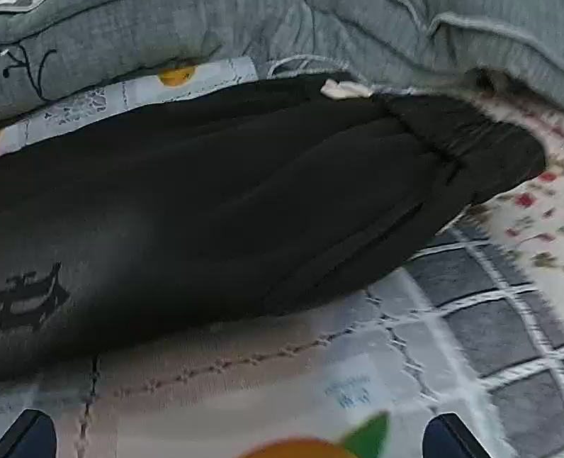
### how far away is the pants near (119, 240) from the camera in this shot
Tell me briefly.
0.193 metres from the camera.

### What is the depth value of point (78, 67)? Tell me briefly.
Somewhere near 0.422 metres.

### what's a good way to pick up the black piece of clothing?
pinch a fold of the fabric and lift

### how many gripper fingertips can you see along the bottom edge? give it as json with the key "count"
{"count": 2}

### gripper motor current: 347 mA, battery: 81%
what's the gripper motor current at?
347 mA

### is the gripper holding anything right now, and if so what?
no, nothing between the fingers

